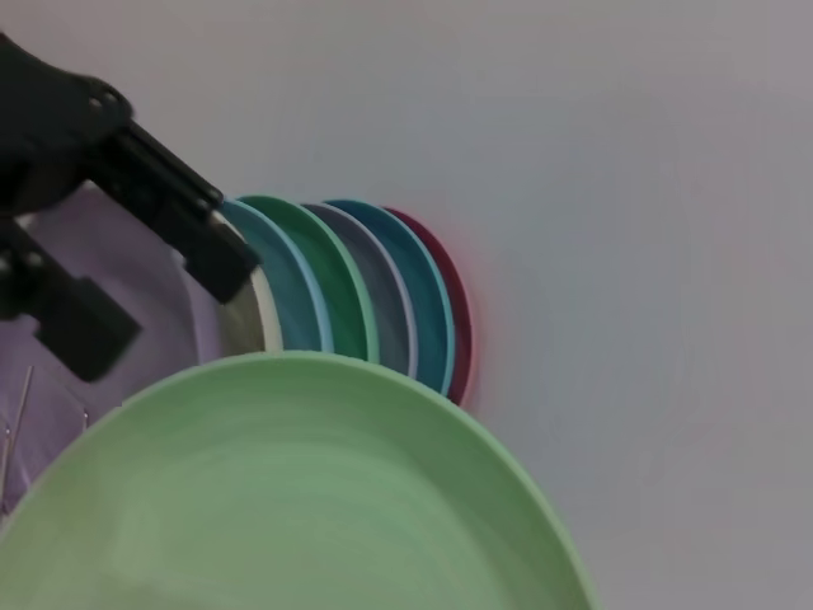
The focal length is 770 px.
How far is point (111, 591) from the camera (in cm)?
24.6
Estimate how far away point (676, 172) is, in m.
0.432
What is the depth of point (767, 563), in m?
0.419
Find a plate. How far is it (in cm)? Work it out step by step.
Pixel: (334, 267)
Edges: (276, 198), (378, 360)
Apparent span = sqrt((378 - 276)**2 + (360 - 198)**2) = 191 px
True span ~ 11.2 cm
Distance from the camera = focal length * true span / apparent span = 770 * 11.2 / 191 = 45.2 cm
